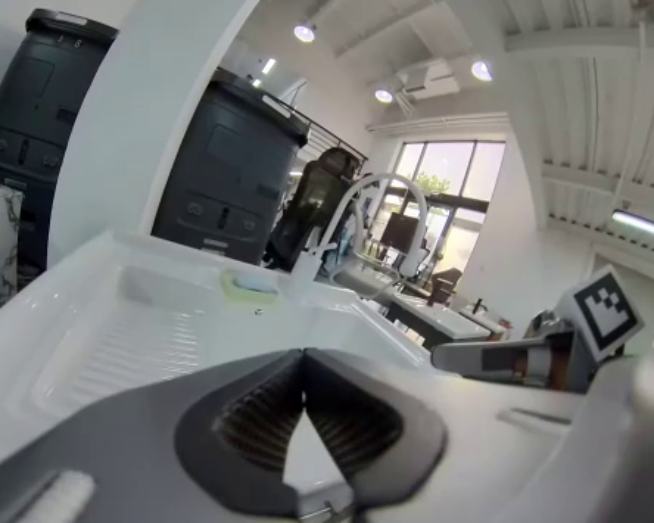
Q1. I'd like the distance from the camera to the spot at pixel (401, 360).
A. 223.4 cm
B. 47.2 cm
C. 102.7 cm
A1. B.

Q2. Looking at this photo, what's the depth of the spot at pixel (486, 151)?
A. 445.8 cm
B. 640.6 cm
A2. A.

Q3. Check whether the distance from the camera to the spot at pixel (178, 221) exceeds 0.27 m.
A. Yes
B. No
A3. A.

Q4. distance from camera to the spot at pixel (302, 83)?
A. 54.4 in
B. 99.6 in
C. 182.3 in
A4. C.

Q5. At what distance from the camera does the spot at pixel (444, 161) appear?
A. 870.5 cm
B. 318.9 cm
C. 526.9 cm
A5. C.

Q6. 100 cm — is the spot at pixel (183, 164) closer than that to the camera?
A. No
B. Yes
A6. B.

